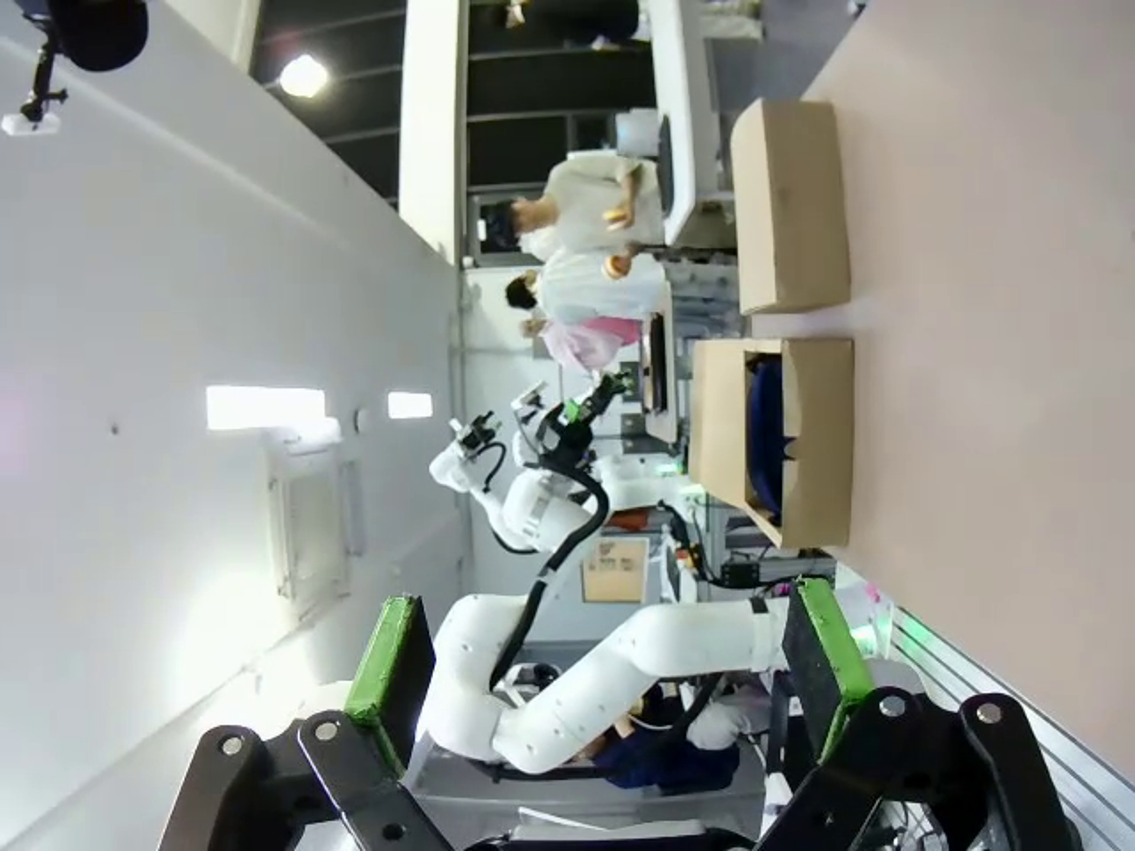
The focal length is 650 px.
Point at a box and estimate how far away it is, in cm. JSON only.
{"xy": [818, 367], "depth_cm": 68.0}
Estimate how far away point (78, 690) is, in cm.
140.3
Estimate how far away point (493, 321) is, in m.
5.978
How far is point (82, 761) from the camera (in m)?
1.343
